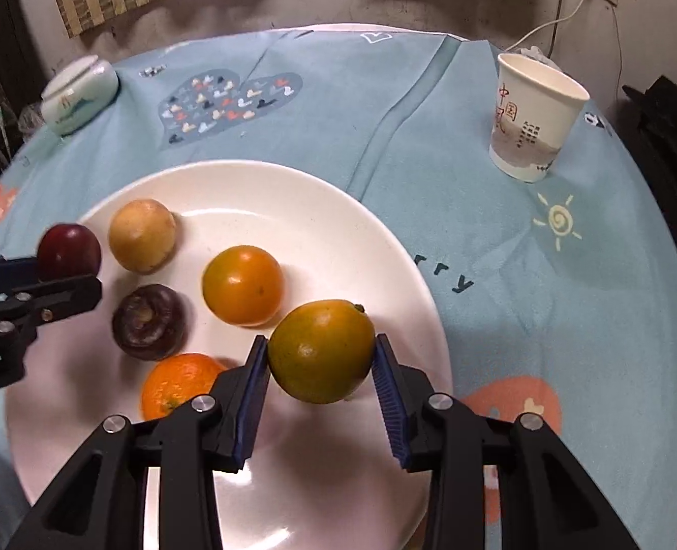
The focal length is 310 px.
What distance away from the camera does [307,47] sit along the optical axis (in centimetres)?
31.4

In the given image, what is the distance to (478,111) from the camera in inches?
9.76

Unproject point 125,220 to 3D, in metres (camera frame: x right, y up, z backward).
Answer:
(-0.125, 0.031, -0.151)

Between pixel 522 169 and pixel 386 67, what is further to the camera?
pixel 386 67

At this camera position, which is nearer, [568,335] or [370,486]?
[370,486]

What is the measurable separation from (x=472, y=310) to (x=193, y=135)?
272 millimetres

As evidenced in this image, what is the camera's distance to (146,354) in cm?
13.1

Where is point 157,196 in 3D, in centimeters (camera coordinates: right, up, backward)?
(-11.8, 5.1, -17.5)

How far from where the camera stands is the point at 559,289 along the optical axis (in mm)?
155

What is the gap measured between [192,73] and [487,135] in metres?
0.356

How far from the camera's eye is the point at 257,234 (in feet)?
0.574

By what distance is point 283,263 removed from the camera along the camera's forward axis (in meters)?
0.167

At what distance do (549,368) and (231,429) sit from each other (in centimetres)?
15.7

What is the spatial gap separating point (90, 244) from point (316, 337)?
122mm

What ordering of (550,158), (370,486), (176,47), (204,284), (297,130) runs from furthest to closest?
1. (176,47)
2. (297,130)
3. (550,158)
4. (204,284)
5. (370,486)

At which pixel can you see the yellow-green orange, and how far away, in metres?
(321, 349), 0.101 metres

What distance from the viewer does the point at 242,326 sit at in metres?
0.139

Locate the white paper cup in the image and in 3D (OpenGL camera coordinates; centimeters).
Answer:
(533,120), at (13.2, 10.1, -15.9)

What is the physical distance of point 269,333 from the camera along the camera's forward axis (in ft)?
0.496
